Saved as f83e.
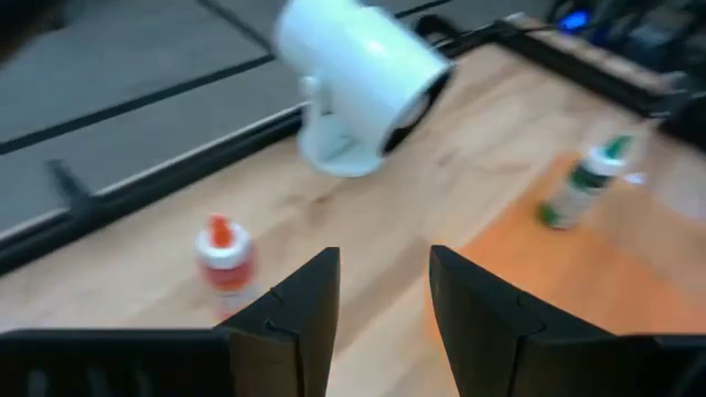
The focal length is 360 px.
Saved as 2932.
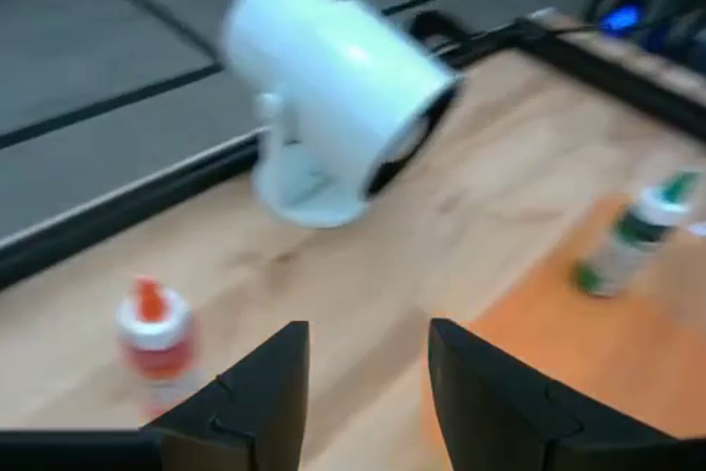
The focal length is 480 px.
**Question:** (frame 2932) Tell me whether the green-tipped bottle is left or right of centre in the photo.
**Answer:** Right.

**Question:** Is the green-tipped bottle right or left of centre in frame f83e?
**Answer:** Right.

